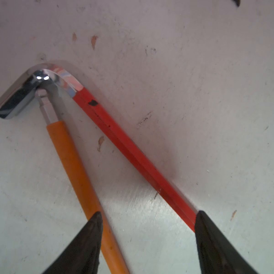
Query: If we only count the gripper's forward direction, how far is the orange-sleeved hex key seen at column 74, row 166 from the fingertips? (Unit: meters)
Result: Moving straight along its axis, the tool tip reaches the level of the orange-sleeved hex key seen at column 74, row 166 after 0.023 m.
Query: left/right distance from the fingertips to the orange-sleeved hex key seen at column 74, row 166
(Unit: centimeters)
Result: In the left-right direction, the orange-sleeved hex key seen at column 74, row 166 is displaced from the claw by 4.9 cm to the left.
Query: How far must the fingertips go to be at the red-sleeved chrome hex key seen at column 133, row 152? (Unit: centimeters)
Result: Right now, the red-sleeved chrome hex key seen at column 133, row 152 is 4.2 cm from the gripper tips.
